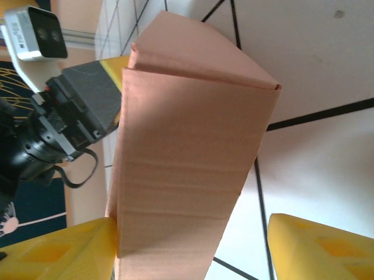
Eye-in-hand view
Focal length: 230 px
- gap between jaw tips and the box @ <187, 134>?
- About 0.045 metres from the box @ <187, 134>.
